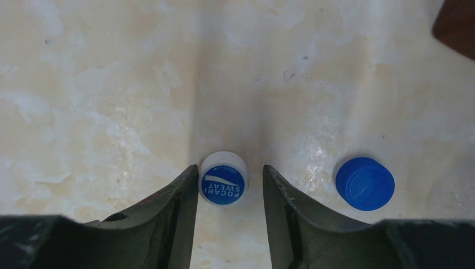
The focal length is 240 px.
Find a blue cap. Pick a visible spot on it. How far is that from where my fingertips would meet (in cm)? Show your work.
Where the fingertips would meet: at (231, 169), depth ≈ 14.9 cm
Blue cap: at (365, 179), depth ≈ 13.7 cm
Forward = object depth − fingertip depth = 13.7 − 14.9 = -1.2 cm
Right of the fingertips ≈ 7.7 cm
Down from the fingertips ≈ 0.4 cm
Total distance = √(forward² + right² + down²) = √((-1.2)² + 7.7² + 0.4²) = 7.8 cm
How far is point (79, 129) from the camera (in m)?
0.15
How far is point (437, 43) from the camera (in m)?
0.13
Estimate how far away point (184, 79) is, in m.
0.14
